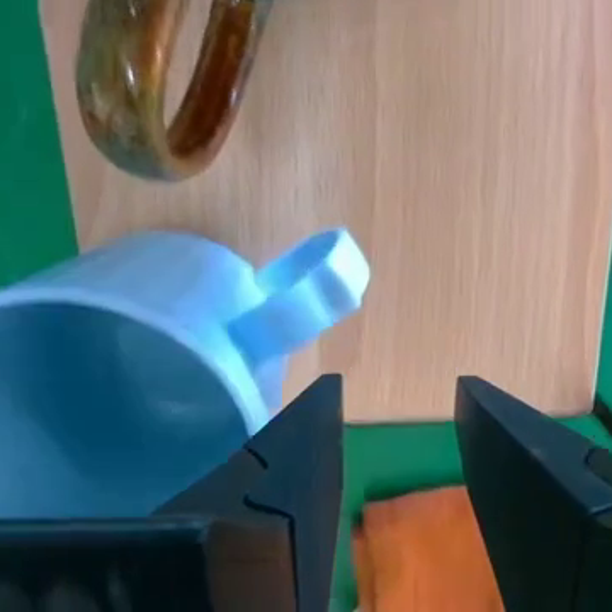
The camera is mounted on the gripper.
If a depth image from this camera shows near things brighter, would the blue mug at (33,390) appear brighter than the brown-gold mug at (162,150)? Answer: no
Turn the photo upside down with a half-turn. Is the brown-gold mug at (162,150) then to the right or left of the blue mug at (33,390)? Answer: left
With y pointing up, when moving the mouse from the brown-gold mug at (162,150) to the blue mug at (33,390), is the vertical offset positive or negative? Answer: negative
To move the view from the brown-gold mug at (162,150) over to the blue mug at (33,390), should the frame pan left or right? Answer: left
With two side-by-side cameras at this spot, which would have the smaller pixel offset between views: the brown-gold mug at (162,150) or the blue mug at (33,390)? Answer: the blue mug
